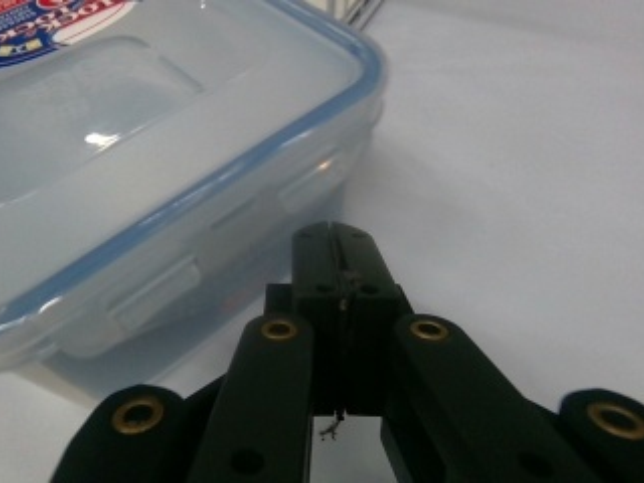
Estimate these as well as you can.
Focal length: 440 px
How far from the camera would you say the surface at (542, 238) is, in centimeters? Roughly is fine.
Roughly 17 cm from the viewpoint.
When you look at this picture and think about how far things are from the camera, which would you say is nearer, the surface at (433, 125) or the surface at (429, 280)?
The surface at (429, 280), I think.
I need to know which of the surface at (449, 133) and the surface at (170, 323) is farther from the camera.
The surface at (449, 133), by depth.
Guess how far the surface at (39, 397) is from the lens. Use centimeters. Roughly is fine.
Looks like 13 cm.
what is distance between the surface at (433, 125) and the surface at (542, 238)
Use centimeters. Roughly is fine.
Approximately 7 cm.
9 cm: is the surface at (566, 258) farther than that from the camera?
Yes
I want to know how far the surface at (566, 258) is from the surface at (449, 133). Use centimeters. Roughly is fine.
Best guess: 7 cm.
